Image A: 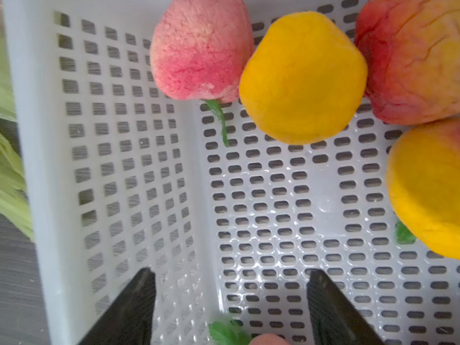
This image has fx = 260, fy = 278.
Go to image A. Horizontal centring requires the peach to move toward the left.
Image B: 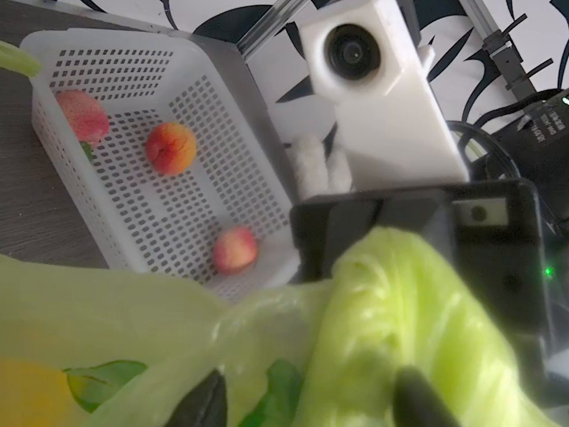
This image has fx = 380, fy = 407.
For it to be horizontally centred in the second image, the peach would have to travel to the right.
